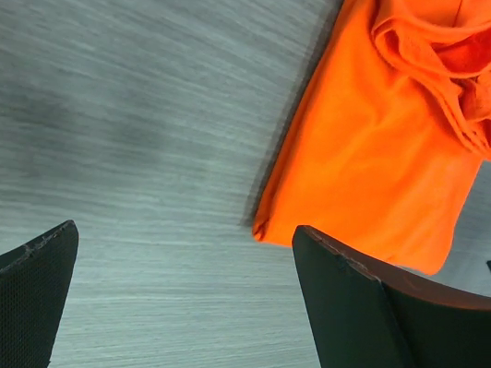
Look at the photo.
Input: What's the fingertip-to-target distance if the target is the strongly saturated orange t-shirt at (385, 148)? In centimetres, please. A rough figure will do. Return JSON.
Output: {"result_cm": 18}
